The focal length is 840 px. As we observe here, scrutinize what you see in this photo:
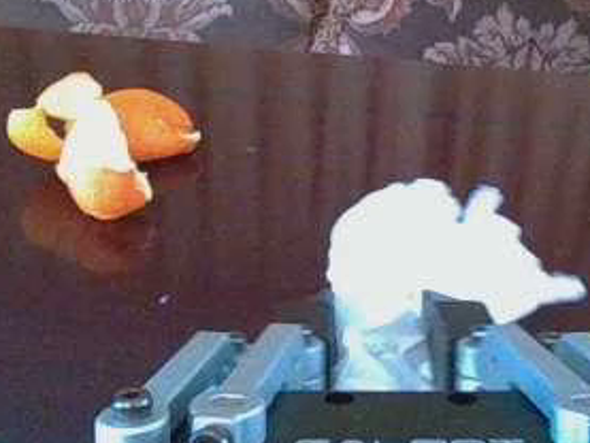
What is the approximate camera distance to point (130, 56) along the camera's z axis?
0.454 m

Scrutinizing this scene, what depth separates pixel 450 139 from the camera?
1.221ft

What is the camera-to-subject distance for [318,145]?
0.364m

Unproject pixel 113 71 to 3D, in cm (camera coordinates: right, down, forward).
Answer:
(-9.4, -7.9, 43.5)

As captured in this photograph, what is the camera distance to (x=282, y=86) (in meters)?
0.423

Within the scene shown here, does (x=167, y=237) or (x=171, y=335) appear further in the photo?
(x=167, y=237)

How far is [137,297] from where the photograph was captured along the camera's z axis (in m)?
0.275

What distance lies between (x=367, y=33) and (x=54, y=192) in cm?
106.3

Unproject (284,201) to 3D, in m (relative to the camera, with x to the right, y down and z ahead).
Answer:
(-0.004, -0.008, 0.324)

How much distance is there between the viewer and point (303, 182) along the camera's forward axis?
33.7cm

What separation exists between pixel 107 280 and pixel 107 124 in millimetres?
72

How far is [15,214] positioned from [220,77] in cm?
15.3

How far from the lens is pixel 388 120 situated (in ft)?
1.275

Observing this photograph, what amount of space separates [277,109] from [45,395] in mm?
199

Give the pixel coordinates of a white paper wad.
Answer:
[431, 245]

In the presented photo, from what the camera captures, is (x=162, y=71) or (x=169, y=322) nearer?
(x=169, y=322)

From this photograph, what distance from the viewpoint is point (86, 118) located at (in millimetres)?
325

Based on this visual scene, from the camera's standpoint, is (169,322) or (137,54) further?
(137,54)
